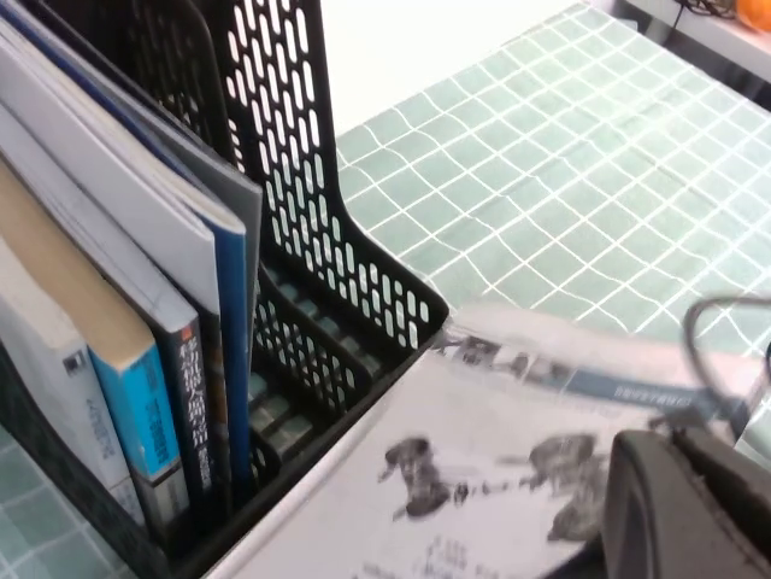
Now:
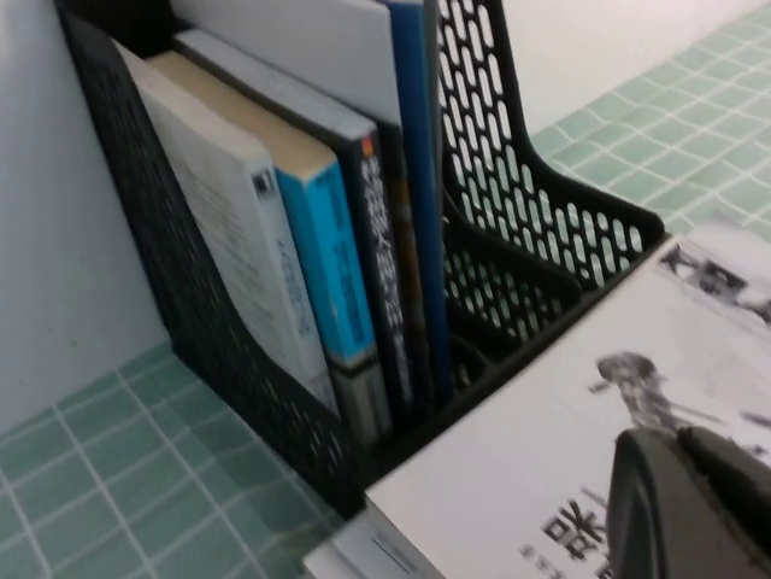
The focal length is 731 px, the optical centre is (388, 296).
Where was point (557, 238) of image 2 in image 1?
[357, 286]
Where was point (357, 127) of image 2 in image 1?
[177, 320]
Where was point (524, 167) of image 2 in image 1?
[334, 218]
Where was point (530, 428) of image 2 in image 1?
[317, 535]
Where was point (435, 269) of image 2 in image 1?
[242, 398]
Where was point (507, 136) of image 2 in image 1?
[321, 185]
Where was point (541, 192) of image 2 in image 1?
[347, 245]
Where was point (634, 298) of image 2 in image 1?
[417, 394]
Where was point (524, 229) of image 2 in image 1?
[328, 269]
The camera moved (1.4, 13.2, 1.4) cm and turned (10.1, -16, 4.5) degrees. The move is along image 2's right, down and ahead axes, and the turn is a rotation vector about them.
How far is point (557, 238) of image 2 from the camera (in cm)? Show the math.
In image 1: (357, 286)
Lens distortion: small
Without the rotation = (357, 286) rotated by (-10.1, 16, -4.5) degrees = (570, 412)
Shift in y = 412 - 238 = 174 px
Pixels from centre = 412 - 296 = 116 px
Depth = (focal length * move down - pixels from centre * move ahead) / shift = (731 * 13.2 - 116 * 1.4) / 174 = (9649.2 - 162.4) / 174 = 9486.8 / 174 = 54.5 cm
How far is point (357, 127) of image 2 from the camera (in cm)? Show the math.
In image 1: (177, 320)
Lens distortion: small
Without the rotation = (177, 320) rotated by (-10.1, 16, -4.5) degrees = (392, 457)
Shift in y = 457 - 127 = 330 px
Pixels from centre = 457 - 296 = 161 px
Depth = (focal length * move down - pixels from centre * move ahead) / shift = (731 * 13.2 - 161 * 1.4) / 330 = (9649.2 - 225.4) / 330 = 9423.8 / 330 = 28.6 cm
